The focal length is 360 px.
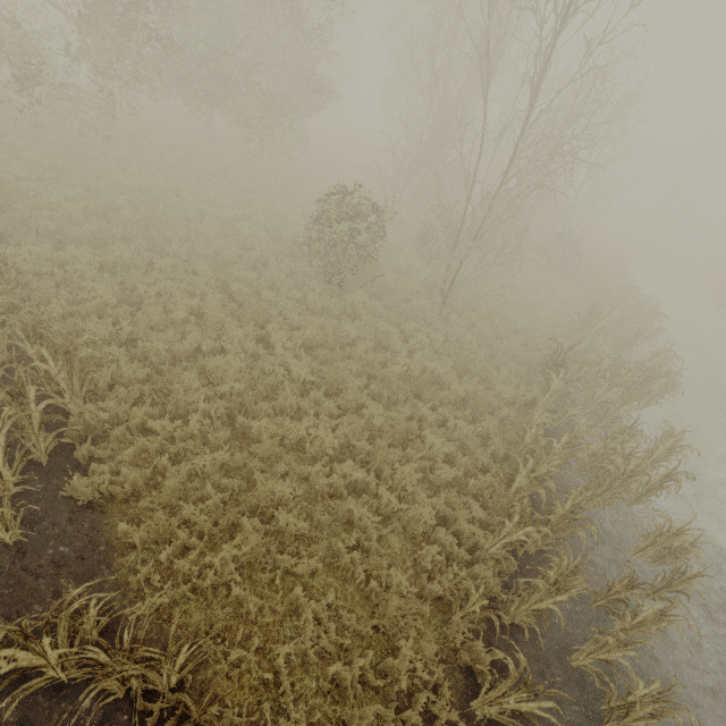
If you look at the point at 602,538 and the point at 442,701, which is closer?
the point at 442,701

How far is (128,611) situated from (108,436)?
293 centimetres

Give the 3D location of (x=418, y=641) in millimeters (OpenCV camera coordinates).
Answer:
(789, 3995, 5207)

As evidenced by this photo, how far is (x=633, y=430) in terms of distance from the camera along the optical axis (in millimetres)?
9141

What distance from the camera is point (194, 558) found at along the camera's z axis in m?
5.06

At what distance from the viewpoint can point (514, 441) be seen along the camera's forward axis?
8.61 meters

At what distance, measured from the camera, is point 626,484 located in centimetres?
761

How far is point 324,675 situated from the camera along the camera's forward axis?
4.59 meters

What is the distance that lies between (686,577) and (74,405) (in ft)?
35.9

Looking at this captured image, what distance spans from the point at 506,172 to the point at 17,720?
14142mm

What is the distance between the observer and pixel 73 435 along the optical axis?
5.71m

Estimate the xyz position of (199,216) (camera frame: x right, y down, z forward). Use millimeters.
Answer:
(-5867, -5258, 12992)

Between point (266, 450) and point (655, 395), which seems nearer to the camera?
point (266, 450)

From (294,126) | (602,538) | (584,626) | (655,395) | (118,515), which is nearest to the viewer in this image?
(118,515)

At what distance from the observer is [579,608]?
6422 mm

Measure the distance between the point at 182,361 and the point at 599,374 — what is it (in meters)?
12.4

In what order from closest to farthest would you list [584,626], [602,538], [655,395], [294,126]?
1. [584,626]
2. [602,538]
3. [655,395]
4. [294,126]

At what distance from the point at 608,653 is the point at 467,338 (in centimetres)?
827

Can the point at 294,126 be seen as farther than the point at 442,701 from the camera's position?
Yes

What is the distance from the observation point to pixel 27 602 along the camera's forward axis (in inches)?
168

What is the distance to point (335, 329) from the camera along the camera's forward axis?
32.0ft
